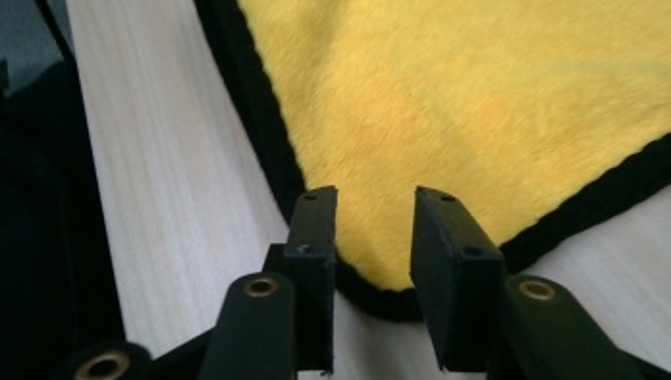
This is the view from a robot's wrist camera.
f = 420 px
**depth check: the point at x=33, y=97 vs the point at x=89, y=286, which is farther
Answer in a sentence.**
The point at x=33, y=97, it's more distant.

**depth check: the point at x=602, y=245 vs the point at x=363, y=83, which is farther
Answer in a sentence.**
The point at x=363, y=83, it's more distant.

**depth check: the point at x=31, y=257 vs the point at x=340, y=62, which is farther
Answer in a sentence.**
The point at x=31, y=257, it's more distant.

